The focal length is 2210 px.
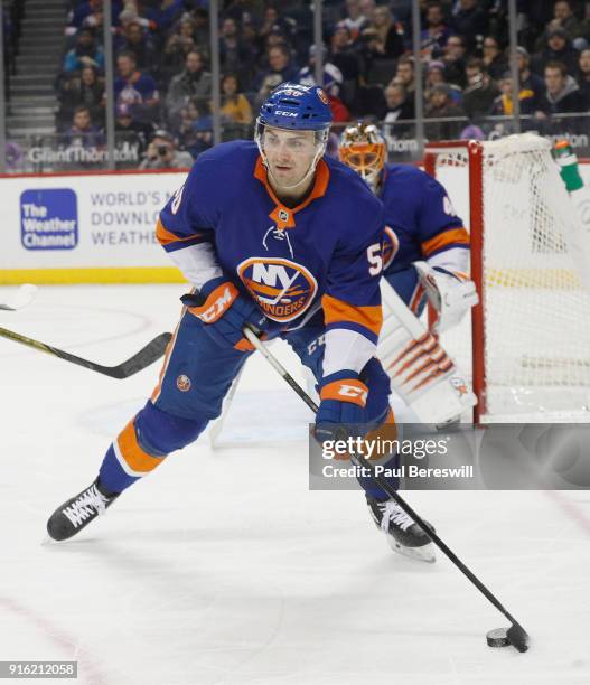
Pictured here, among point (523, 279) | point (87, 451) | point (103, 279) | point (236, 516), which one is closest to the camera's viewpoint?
point (236, 516)

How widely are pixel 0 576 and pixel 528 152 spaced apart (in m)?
3.28

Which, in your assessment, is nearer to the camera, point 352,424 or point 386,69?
point 352,424

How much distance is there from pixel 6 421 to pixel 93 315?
5001 millimetres

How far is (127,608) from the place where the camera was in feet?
14.1

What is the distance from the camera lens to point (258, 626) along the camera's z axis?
13.5 feet

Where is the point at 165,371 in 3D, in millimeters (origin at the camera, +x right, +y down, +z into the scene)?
(-283, 62, 4816)

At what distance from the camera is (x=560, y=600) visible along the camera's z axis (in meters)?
4.29

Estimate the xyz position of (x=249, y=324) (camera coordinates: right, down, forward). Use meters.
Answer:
(-0.10, -0.04, 4.72)

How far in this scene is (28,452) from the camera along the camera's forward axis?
6793 mm

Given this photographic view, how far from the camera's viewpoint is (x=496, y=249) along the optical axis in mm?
8516

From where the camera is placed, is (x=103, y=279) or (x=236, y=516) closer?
(x=236, y=516)

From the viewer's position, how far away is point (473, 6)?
17.2 m

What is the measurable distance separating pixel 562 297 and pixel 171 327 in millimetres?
3688

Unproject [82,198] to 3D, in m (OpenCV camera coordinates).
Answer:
(-1.49, -1.01, 15.47)

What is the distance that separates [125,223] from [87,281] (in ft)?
1.74

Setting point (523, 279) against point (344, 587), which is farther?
point (523, 279)

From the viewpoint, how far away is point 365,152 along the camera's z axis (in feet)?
22.7

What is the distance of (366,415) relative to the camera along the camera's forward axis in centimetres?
476

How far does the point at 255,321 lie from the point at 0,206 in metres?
11.1

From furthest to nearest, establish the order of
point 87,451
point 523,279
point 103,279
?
1. point 103,279
2. point 523,279
3. point 87,451

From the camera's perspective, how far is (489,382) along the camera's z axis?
800 cm

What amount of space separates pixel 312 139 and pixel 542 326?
3991 mm
